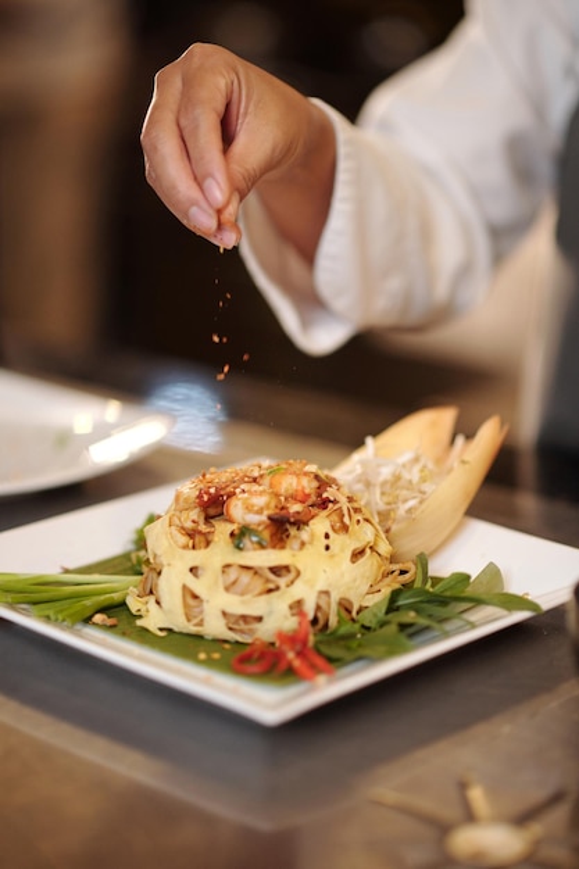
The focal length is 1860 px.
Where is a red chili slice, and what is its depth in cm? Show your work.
Position in the image: (285, 655)
Opposite edges: (232, 661), (322, 655)
Size in the image = sqrt((322 - 232)**2 + (661 - 655)**2) = 90 px
Real size ~ 4.1 cm
Depth = focal length * real size / size in the image = 1860 * 4.1 / 90 = 84.7 cm
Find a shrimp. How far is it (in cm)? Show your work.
Position in the image: (296, 482)
Opposite edges: (263, 475), (326, 486)
Size in the image = sqrt((326 - 263)**2 + (486 - 475)**2) = 64 px
Real size ~ 3.2 cm
Depth = focal length * real size / size in the image = 1860 * 3.2 / 64 = 93.0 cm
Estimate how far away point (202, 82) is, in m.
0.935
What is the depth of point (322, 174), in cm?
119.4
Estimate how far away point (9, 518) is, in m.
1.125
